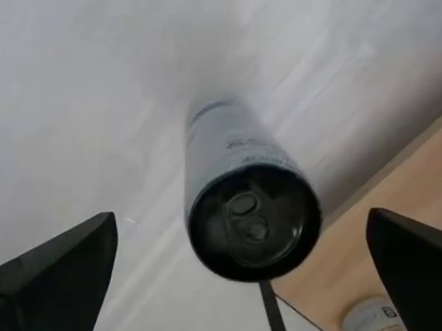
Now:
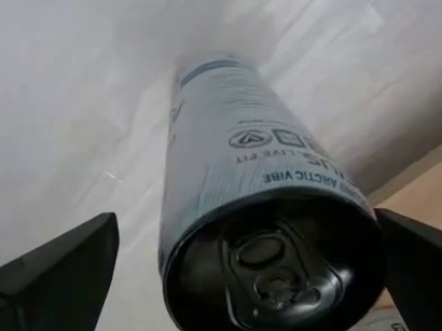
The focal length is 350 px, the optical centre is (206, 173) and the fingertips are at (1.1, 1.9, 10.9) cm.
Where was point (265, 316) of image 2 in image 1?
[252, 250]
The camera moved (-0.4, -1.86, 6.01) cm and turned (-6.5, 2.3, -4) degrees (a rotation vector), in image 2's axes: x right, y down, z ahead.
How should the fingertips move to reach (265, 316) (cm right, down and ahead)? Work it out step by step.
Match in image 1: (252, 250)
Lens distortion: small
With the camera's turn undone = (252, 250) rotated by (6.5, -2.3, 4) degrees = (233, 211)
Parallax in y = 211 - 316 = -105 px
Pixels from centre = 211 - 173 = 38 px
Depth = (focal length × move down - pixels from centre × move ahead) / parallax = (350 × (-1.86) - 38 × 6.01) / (-105) = (-651 - 228.38) / (-105) = -879.38 / (-105) = 8.4 cm
Right of the camera = (x - centre x) × depth / focal length = (265 - 206) × 8.4 / 350 = 1.4 cm
Down from the camera = (y - centre y) × depth / focal length = (316 - 173) × 8.4 / 350 = 3.4 cm
Offset = (right, down, depth) - fingertips = (1.4, 3.4, 8.4) - (1.1, 1.9, 10.9) = (0.3, 1.5, -2.5) cm
Between the fingers? maybe
